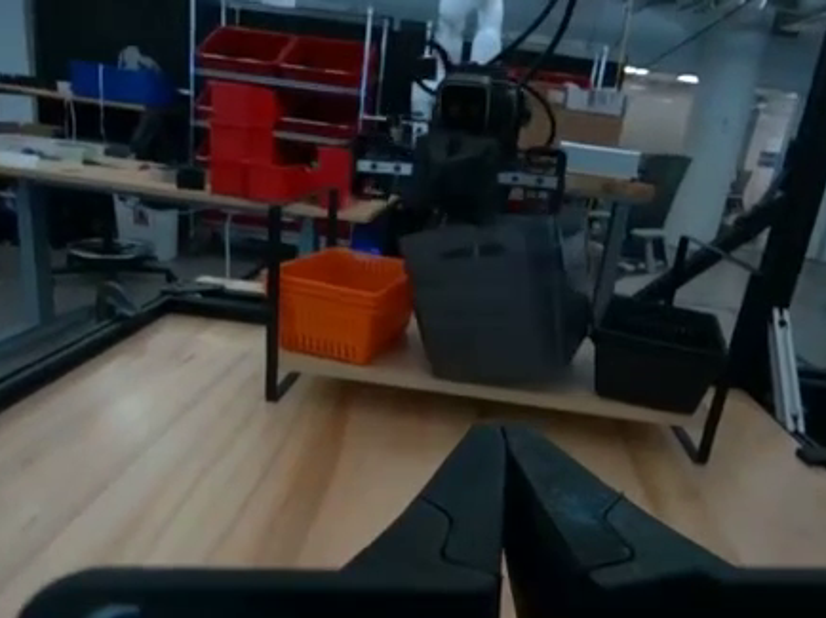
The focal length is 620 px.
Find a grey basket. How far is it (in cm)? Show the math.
Position in the image: (499, 310)
Edges: (486, 227), (517, 383)
Size in pixels = √((517 - 486)² + (383 - 227)²) = 159 px
True size ≈ 14.0 cm
Distance from the camera = focal length × true size / size in pixels = 620 × 14.0 / 159 = 54.6 cm
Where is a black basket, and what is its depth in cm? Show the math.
Position in the image: (661, 362)
Edges: (596, 345), (721, 368)
Size in pixels = √((721 - 596)² + (368 - 345)²) = 127 px
True size ≈ 11.3 cm
Distance from the camera = focal length × true size / size in pixels = 620 × 11.3 / 127 = 55.2 cm
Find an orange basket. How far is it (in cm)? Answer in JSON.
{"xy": [347, 305], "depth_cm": 54.1}
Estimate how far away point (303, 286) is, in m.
0.539
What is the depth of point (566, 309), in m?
0.518
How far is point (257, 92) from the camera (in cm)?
220.5
